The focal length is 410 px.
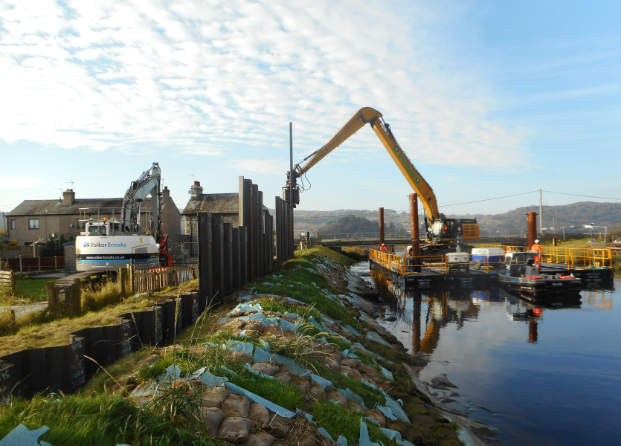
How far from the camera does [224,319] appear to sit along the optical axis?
7941 millimetres

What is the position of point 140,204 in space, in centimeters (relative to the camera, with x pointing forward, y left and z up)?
(2075, 860, 92)

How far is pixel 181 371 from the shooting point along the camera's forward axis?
14.8ft

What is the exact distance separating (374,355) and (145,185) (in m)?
15.7

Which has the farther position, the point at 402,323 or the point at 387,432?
the point at 402,323

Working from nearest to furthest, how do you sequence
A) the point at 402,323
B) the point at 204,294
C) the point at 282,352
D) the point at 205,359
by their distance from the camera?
the point at 205,359, the point at 282,352, the point at 204,294, the point at 402,323

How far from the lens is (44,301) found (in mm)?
13281

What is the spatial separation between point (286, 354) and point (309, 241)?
37286 mm

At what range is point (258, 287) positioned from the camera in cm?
1153

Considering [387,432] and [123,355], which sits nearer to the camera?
[387,432]

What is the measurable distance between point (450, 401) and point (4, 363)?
7295 millimetres

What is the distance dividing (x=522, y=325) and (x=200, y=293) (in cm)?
1126

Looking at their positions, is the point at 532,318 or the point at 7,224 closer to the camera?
the point at 532,318

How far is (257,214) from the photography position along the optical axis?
15469 millimetres

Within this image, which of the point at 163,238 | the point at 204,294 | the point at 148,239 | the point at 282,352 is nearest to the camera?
the point at 282,352

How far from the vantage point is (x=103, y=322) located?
327 inches

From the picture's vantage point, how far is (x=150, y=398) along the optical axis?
3875 millimetres

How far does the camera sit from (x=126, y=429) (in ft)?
10.3

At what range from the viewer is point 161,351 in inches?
220

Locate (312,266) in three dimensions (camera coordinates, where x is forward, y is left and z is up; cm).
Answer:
(2127, -12, -225)

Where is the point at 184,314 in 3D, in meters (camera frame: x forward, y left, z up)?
(8.82, 2.70, -1.97)

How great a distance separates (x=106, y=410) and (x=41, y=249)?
31795mm

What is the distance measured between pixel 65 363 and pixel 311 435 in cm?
344
